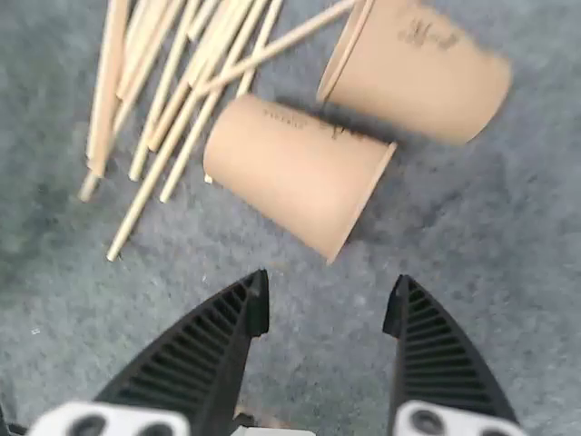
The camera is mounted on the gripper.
Q: Give me the range from the camera to the surface at column 215, row 75. Roughly is fine. Tell me briefly.
A: Close to 26 cm.
Q: What distance separates the surface at column 395, row 264 from the camera? Roughly is fine. Tell me briefly.
A: Around 25 cm.
Q: Find the depth of the surface at column 214, row 192. Roughly is fine. Tell me briefly.
A: I'd say 26 cm.
Q: Checking: how far is the surface at column 72, row 161 from my camera right now? Roughly is fine. Tell me briefly.
A: Approximately 26 cm.
Q: How far apart are the surface at column 214, row 192 and the surface at column 148, row 202 in real space, point to point? Roughly is fine. Tell me briefly.
A: About 4 cm apart.
Q: Quick one: depth of the surface at column 253, row 14? Roughly is fine. Tell me briefly.
A: 26 cm from the camera.
Q: How much distance separates the camera from the surface at column 148, row 202? Roughly is fine. Tell me briefly.
A: Its depth is about 26 cm.
Q: How far does the surface at column 544, row 421 lie from the point of view of this shot? Roughly is fine. Tell me briefly.
A: Roughly 25 cm from the viewpoint.
